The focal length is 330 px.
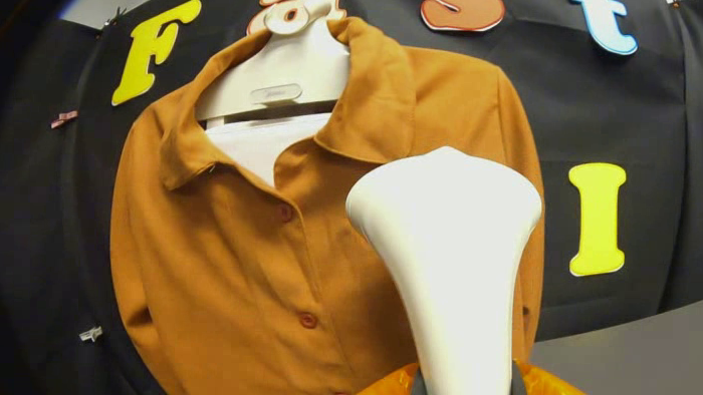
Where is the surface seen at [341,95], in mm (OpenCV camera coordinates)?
(-11, -81, 224)

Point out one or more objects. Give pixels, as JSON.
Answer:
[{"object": "white hanger", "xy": [278, 75]}]

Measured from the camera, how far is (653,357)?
211mm

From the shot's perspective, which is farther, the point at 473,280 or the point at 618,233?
the point at 618,233

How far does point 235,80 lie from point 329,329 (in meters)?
0.26

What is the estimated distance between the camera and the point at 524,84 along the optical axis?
0.63 m

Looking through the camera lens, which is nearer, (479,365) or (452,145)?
(479,365)

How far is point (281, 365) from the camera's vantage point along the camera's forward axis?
25.5 cm

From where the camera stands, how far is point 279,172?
0.25 metres

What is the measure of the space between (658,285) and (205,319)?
3.566 ft

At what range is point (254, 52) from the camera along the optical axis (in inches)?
11.55

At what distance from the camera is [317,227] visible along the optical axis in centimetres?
24.6

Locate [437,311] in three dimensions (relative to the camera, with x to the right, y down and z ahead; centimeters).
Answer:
(2.9, 4.7, 11.0)

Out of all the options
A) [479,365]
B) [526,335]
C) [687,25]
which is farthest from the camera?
[687,25]

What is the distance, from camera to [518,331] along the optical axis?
0.22 m

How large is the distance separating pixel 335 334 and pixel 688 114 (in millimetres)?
1081

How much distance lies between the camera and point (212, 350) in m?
0.26

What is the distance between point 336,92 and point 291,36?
0.10 m
